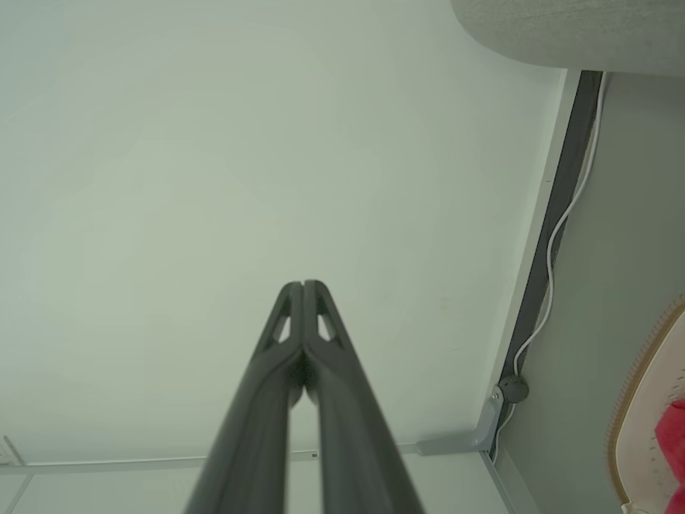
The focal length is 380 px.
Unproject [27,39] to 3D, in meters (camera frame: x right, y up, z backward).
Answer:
(-0.413, 0.290, -0.443)

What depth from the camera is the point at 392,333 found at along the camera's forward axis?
2.516ft

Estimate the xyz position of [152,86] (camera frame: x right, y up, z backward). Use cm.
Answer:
(-26.1, 23.8, -49.8)

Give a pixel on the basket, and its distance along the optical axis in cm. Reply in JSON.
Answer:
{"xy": [662, 356], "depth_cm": 39.2}

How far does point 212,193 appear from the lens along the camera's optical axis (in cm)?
58.2

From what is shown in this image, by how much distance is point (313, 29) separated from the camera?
0.51 metres

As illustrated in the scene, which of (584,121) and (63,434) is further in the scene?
(63,434)

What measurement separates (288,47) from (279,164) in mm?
160

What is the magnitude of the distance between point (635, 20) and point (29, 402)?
1036mm

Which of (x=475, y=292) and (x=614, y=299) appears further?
(x=475, y=292)

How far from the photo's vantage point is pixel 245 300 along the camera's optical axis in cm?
68.2

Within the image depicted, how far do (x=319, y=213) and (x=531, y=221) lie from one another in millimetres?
362

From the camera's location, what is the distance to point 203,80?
1.666ft

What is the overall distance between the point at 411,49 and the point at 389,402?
0.68 meters

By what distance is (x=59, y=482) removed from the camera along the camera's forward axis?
0.76 metres

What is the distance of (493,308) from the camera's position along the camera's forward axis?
0.77 metres

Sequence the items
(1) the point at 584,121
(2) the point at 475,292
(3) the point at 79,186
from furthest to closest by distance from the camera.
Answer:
(2) the point at 475,292, (1) the point at 584,121, (3) the point at 79,186

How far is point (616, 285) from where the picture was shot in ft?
1.95
